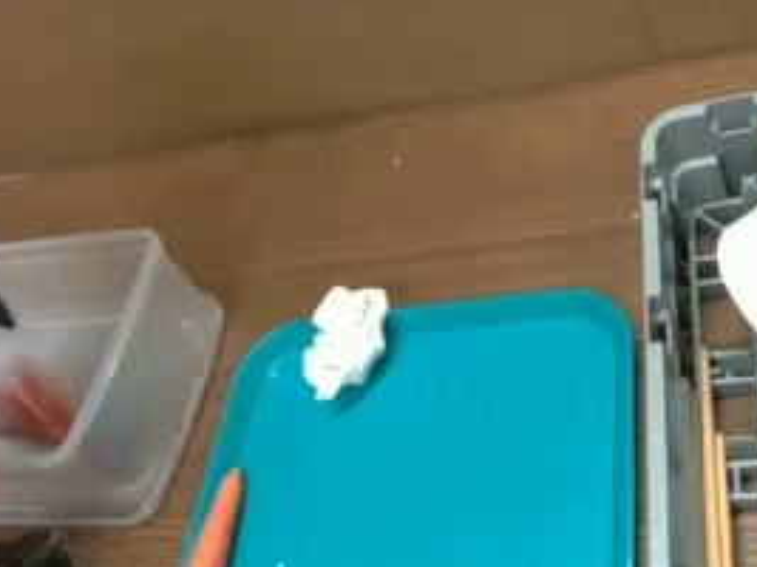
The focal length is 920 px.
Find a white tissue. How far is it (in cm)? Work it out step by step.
Pixel: (341, 355)
Edge pixels: (341, 385), (349, 289)
Size in the image = √((349 - 341)² + (385 - 289)²) = 96 px
Physical size ≈ 6.8 cm
Depth = focal length · physical size / size in the image = 920 · 6.8 / 96 = 65.2 cm
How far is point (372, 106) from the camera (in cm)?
83.0
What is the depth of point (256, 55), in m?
0.80
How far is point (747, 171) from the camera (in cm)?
58.6
